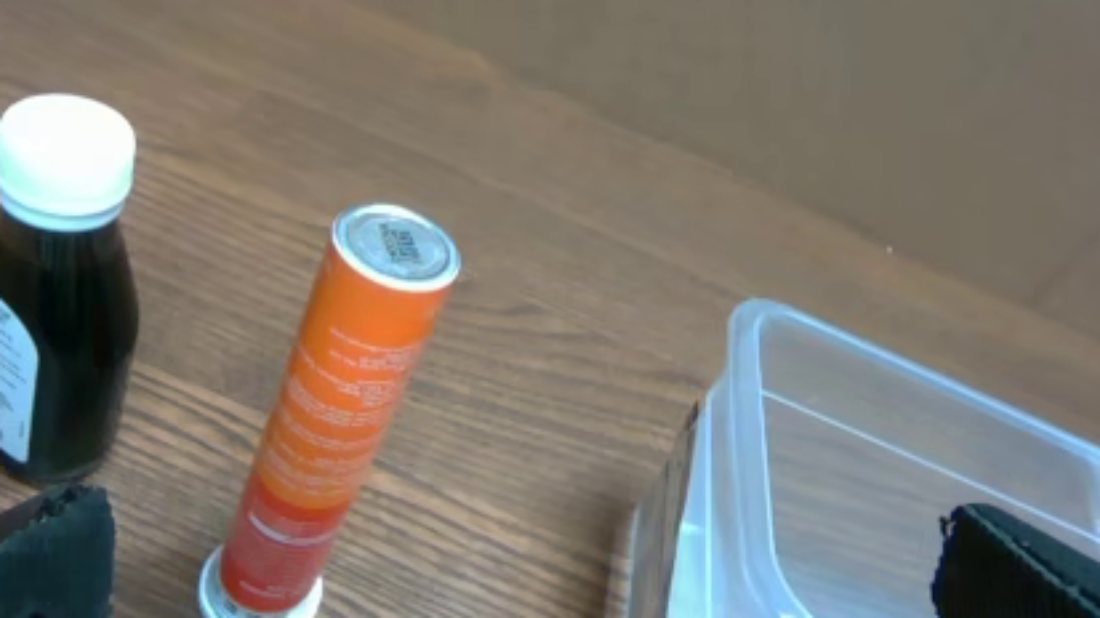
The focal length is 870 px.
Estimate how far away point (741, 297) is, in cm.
49.3
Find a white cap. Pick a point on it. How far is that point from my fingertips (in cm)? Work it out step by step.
Where the fingertips would meet: at (515, 538), depth ≈ 9.5 cm
White cap: at (67, 137), depth ≈ 20.5 cm
Ahead = object depth - fingertip depth = 20.5 - 9.5 = 11.0 cm
Right of the fingertips ≈ -10.7 cm
Down from the fingertips ≈ -5.6 cm
Distance = √(ahead² + right² + down²) = √(11.0² + (-10.7)² + (-5.6)²) = 16.3 cm
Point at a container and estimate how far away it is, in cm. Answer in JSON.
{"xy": [842, 443], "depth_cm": 29.5}
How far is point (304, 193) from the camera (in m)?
0.41
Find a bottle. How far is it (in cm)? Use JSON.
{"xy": [49, 310], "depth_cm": 21.5}
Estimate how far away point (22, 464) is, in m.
0.24
